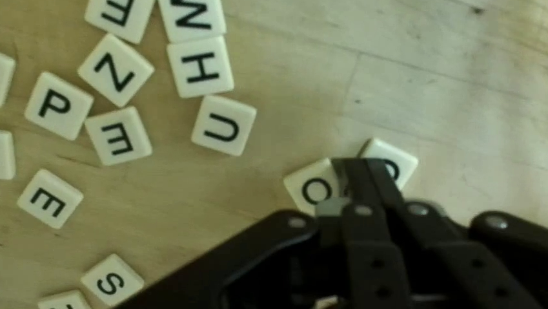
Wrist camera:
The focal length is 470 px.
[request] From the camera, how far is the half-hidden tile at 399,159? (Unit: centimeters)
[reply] About 17.3 centimeters
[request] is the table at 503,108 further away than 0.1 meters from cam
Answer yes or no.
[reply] Yes
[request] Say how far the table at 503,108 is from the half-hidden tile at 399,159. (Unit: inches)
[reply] About 1.5 inches
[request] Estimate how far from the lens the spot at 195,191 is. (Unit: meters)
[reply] About 0.180 meters
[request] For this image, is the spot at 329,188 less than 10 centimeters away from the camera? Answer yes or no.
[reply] No
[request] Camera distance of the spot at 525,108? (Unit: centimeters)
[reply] About 16.4 centimeters
